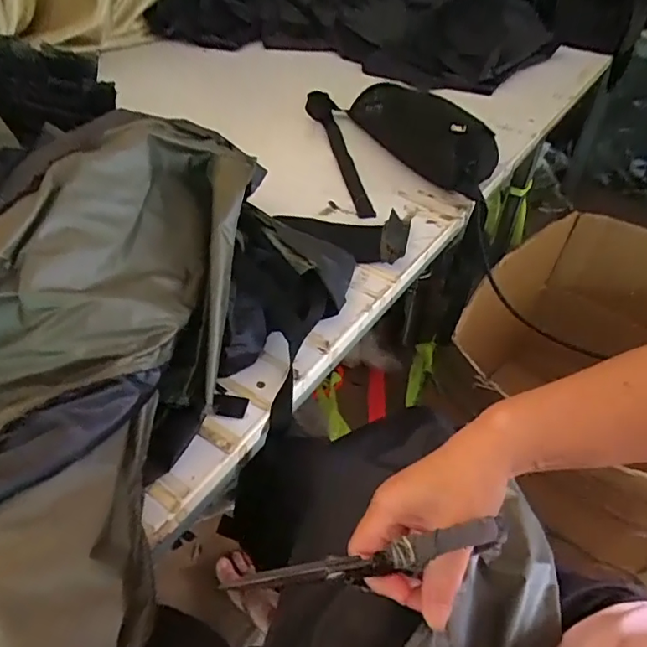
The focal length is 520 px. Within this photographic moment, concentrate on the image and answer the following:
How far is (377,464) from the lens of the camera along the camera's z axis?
51.5cm

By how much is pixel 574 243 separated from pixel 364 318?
2.487 feet

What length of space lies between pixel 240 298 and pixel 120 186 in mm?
142

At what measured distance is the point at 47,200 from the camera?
40.3 centimetres

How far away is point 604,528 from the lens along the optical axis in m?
0.834

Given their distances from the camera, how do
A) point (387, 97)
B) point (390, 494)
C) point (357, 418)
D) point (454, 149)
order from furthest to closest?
point (357, 418), point (387, 97), point (454, 149), point (390, 494)

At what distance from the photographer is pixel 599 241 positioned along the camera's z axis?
108.8cm

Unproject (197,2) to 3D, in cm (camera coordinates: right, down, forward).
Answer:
(-27.5, -69.9, 113.8)

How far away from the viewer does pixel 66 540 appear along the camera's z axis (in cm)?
30.7

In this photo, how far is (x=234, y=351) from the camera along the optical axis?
0.477 m

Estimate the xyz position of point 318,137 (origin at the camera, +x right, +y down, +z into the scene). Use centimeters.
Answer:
(-0.7, -29.8, 83.5)

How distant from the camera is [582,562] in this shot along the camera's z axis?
0.837 m

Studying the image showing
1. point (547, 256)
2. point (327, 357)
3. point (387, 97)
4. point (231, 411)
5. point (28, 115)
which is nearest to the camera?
point (231, 411)

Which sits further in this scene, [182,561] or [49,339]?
[182,561]

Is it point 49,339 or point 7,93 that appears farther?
point 7,93

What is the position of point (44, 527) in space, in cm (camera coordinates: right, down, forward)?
(-16.4, 12.0, 30.7)

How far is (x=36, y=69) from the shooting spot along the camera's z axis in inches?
22.58

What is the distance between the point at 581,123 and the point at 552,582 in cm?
136.4

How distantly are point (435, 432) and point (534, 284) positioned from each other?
0.778 m

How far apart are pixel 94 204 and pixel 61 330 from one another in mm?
109

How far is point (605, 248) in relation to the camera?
1092mm

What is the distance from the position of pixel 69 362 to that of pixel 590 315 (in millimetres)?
1114
